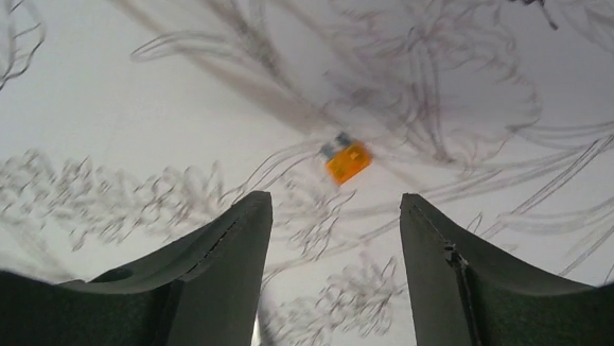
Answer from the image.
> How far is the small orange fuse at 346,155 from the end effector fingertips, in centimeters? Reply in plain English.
The straight-line distance between the gripper tips and the small orange fuse at 346,155 is 4.5 cm.
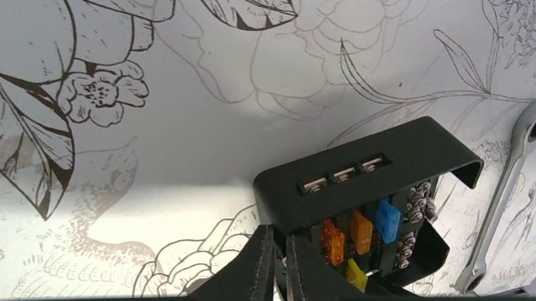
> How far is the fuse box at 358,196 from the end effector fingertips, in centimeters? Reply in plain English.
The straight-line distance between the gripper tips and the fuse box at 358,196 is 3.7 cm.
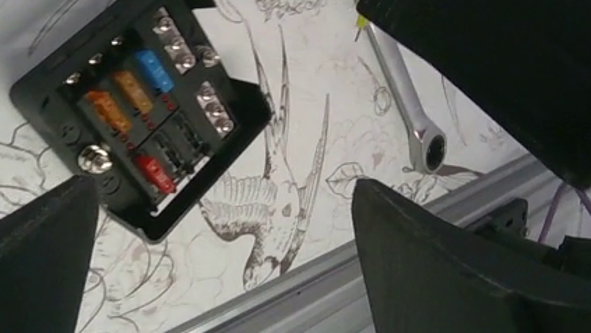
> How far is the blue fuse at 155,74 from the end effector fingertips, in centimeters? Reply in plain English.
The straight-line distance between the gripper tips and the blue fuse at 155,74 is 8.4 cm.
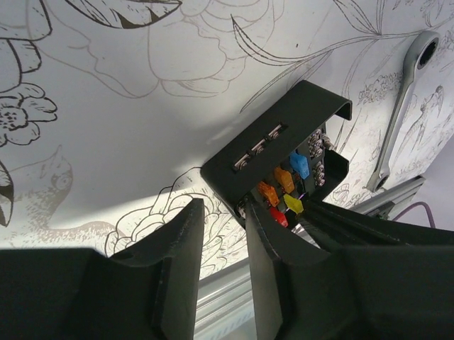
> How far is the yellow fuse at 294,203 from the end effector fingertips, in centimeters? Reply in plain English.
The straight-line distance between the gripper tips and the yellow fuse at 294,203 is 6.0 cm.
